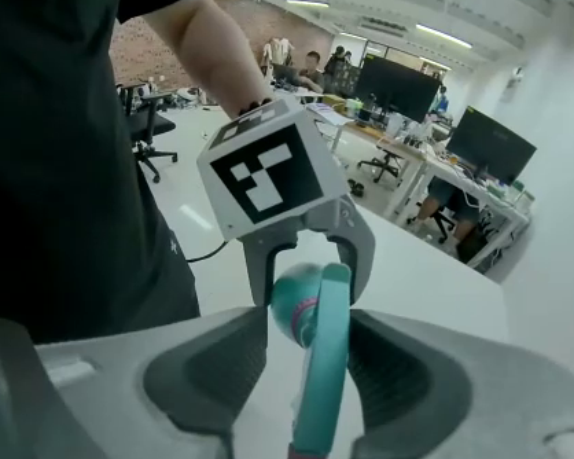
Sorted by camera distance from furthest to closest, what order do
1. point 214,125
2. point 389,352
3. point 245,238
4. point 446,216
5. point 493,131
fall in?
1. point 214,125
2. point 446,216
3. point 493,131
4. point 245,238
5. point 389,352

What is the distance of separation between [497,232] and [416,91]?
123.4 cm

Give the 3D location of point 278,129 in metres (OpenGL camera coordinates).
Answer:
(-0.006, 0.053, -0.104)

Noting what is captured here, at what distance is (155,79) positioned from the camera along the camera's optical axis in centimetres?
292.1

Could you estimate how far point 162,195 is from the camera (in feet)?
5.314

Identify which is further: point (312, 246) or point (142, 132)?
point (142, 132)

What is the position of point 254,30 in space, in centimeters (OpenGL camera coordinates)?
(-85.6, 441.4, -345.3)

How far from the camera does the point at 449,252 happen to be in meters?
1.587

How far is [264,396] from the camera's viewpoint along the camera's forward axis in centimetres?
30.5

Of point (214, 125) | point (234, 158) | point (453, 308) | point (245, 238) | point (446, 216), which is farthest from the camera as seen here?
point (214, 125)

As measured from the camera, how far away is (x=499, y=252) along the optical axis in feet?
3.886

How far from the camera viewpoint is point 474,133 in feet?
3.270

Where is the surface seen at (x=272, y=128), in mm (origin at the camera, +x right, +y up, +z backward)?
(-9, 54, -103)

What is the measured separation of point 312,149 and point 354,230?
0.096 metres

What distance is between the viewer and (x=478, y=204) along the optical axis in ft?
4.465

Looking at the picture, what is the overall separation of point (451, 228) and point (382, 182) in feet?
3.193

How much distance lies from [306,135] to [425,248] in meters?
0.585

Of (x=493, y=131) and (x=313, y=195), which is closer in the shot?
(x=313, y=195)

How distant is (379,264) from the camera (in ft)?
1.544

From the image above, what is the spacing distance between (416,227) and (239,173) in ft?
6.743

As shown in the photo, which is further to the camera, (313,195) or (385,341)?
(313,195)

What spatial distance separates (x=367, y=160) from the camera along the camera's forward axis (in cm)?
265.2

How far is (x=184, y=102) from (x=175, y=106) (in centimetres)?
17.6
